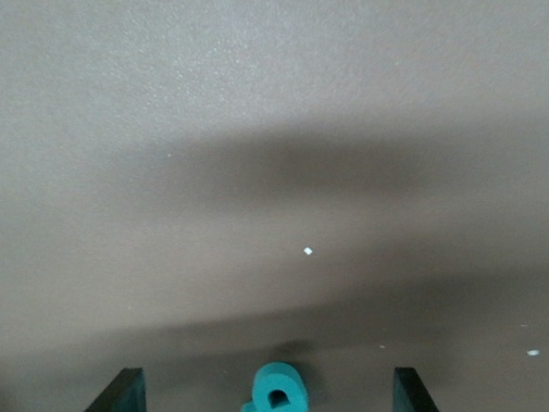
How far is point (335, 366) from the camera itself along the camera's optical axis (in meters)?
0.186

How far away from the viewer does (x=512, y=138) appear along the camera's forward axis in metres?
0.160

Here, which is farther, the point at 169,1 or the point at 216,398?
the point at 216,398

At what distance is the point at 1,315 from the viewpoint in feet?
0.605

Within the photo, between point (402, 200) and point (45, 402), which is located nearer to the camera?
point (402, 200)

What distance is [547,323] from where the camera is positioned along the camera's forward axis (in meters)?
0.178

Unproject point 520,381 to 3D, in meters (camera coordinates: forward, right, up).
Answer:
(0.185, 0.113, -0.081)

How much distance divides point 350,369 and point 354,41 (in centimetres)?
13.7

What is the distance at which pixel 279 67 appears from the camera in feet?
0.518

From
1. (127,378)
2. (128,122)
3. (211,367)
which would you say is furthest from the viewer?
(211,367)

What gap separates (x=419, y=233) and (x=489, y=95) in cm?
6.0

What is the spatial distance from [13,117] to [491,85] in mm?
182

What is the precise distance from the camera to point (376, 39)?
15.4 cm

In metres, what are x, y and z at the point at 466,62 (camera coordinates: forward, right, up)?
(0.155, 0.072, 0.054)

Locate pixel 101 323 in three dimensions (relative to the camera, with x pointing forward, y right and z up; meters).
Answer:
(0.184, -0.074, -0.051)

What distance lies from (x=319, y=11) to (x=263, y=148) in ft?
0.175

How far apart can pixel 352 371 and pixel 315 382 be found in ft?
0.057

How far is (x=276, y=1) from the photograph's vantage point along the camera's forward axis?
0.153 metres

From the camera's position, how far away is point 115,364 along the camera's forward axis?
0.188 meters

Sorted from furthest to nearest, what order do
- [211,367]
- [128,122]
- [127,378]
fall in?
1. [211,367]
2. [128,122]
3. [127,378]

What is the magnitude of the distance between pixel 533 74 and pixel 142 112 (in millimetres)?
149

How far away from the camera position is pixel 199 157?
0.545 feet

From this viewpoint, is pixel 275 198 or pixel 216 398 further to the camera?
pixel 216 398
